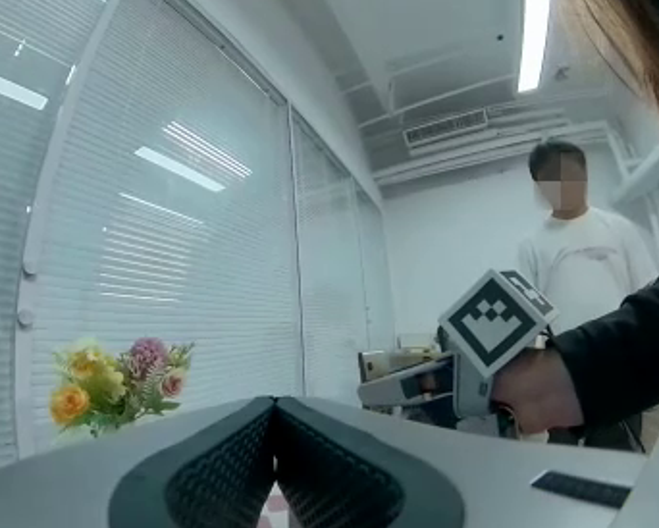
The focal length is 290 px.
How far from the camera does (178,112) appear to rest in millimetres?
796

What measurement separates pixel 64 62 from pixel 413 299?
10.877 feet

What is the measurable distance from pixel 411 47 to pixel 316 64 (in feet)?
3.023

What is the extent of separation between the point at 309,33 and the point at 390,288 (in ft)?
8.642

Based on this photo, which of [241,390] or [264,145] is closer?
[241,390]

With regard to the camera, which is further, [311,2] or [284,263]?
[311,2]

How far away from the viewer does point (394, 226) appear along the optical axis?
3462 millimetres

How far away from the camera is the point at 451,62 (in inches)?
99.15

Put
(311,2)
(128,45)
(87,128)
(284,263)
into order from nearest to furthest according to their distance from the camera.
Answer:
(87,128)
(128,45)
(284,263)
(311,2)

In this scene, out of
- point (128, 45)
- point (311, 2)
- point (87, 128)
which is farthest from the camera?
point (311, 2)

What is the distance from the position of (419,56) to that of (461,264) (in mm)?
2140

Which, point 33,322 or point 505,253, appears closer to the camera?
point 33,322

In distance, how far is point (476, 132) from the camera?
9.609 feet

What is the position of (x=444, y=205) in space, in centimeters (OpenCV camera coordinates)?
(133.9, -67.0, 333.7)

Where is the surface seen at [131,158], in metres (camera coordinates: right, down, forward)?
(-0.509, -0.282, 0.625)

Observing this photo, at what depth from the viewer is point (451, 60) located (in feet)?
8.204

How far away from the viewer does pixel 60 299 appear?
1.400 feet

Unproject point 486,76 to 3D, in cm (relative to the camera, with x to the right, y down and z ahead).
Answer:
(174.4, -195.5, 270.0)

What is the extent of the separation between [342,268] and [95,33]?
171.3 cm

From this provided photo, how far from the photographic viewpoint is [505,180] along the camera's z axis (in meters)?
3.165

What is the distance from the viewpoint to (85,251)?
492mm

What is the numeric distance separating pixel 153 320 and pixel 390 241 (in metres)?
3.058

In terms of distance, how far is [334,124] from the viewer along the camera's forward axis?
2.262 meters
